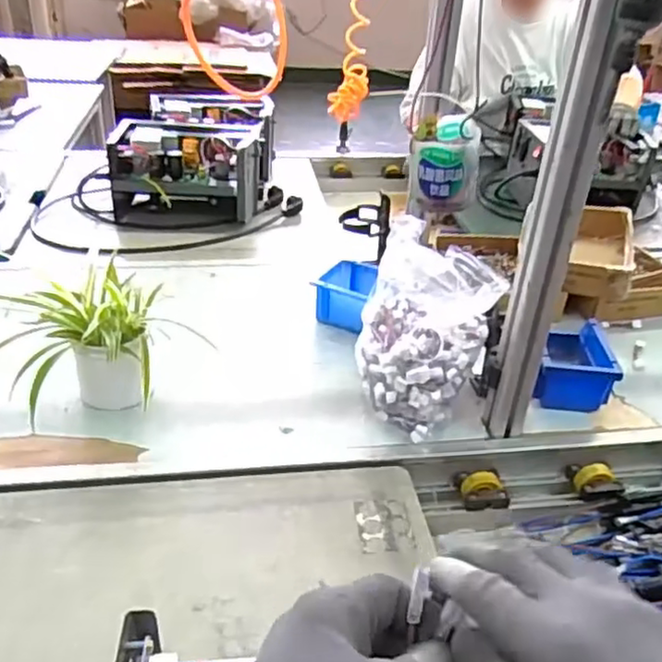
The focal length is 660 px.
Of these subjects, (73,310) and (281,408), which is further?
(281,408)

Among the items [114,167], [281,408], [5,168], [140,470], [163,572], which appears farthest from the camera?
[5,168]

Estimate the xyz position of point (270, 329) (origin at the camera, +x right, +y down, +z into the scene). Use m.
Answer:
(-0.094, -0.002, 1.023)

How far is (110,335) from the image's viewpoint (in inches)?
29.24

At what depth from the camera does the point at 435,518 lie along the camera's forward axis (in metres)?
0.79

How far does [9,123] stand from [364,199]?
993 millimetres

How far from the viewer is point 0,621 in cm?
59.1

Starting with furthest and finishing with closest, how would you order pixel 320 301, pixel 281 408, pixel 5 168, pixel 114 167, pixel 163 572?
pixel 5 168 > pixel 114 167 > pixel 320 301 > pixel 281 408 > pixel 163 572

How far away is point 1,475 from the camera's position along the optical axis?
706 millimetres

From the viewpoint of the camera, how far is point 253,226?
135.0 centimetres

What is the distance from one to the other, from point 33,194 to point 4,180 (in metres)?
0.09

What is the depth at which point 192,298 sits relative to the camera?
41.95 inches

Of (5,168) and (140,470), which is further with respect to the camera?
(5,168)

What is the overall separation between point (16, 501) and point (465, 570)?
576 mm

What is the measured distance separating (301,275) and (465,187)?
0.62 m

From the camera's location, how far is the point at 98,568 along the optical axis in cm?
64.6

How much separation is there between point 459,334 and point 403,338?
7.0cm

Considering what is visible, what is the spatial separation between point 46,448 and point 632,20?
0.72 meters

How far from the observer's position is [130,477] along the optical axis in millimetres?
752

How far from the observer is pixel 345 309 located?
1003mm

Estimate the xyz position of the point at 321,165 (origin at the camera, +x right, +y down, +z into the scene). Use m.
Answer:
(-0.025, -0.428, 1.710)

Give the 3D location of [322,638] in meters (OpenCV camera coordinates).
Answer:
(-0.004, 0.127, 0.273)

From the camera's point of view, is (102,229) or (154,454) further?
(102,229)
